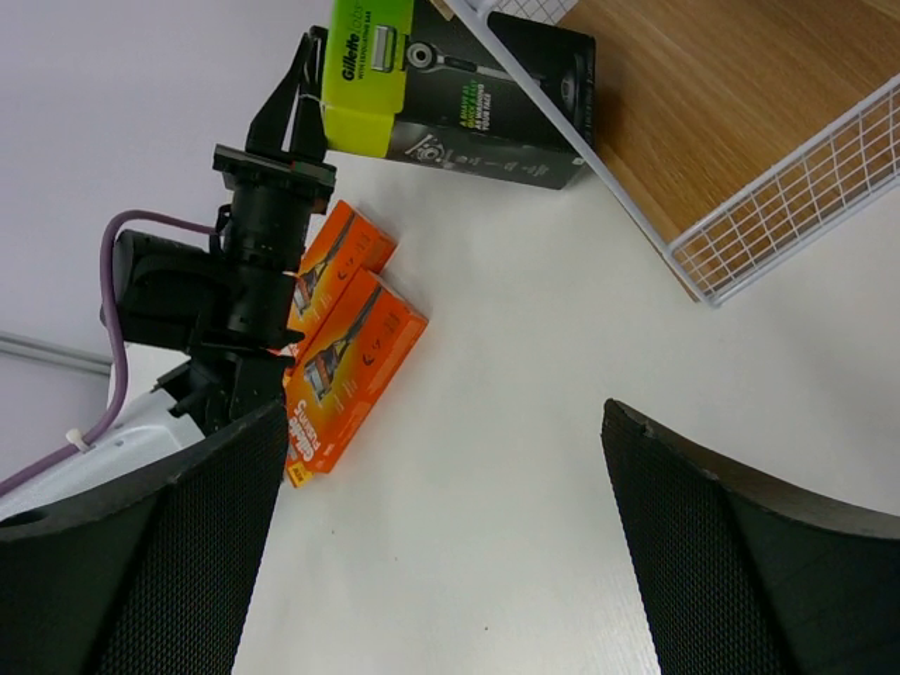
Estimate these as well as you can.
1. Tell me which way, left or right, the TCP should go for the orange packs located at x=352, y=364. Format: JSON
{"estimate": "left"}
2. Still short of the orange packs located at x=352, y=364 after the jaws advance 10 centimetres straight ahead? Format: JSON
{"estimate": true}
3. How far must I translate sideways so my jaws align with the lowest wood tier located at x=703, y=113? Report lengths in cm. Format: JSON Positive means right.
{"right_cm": 17.2}
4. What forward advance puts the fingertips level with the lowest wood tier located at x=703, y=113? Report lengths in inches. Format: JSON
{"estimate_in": 10.4}
